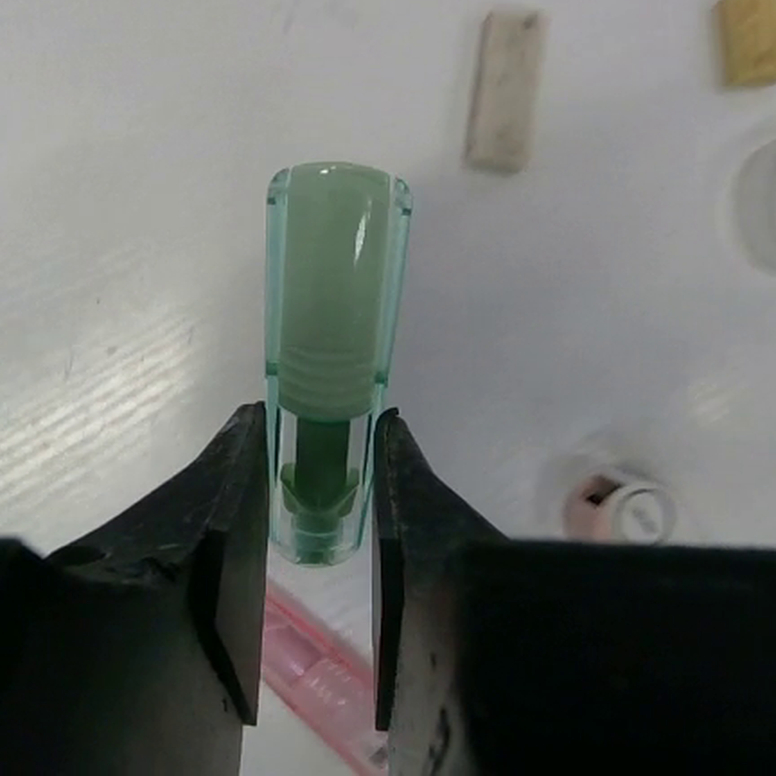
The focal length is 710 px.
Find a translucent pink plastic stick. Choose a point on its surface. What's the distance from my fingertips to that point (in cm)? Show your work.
Where the fingertips would meet: pixel (323, 430), depth ≈ 14.9 cm
Translucent pink plastic stick: pixel (309, 667), depth ≈ 23.5 cm
Forward = object depth - fingertip depth = 23.5 - 14.9 = 8.6 cm
Right of the fingertips ≈ -0.8 cm
Down from the fingertips ≈ 8.9 cm
Distance = sqrt(forward^2 + right^2 + down^2) = sqrt(8.6^2 + (-0.8)^2 + 8.9^2) = 12.4 cm
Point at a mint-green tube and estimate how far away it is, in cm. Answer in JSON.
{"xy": [338, 214], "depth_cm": 12.9}
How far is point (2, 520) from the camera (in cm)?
22.7
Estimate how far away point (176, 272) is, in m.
0.235
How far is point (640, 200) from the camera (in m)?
0.262
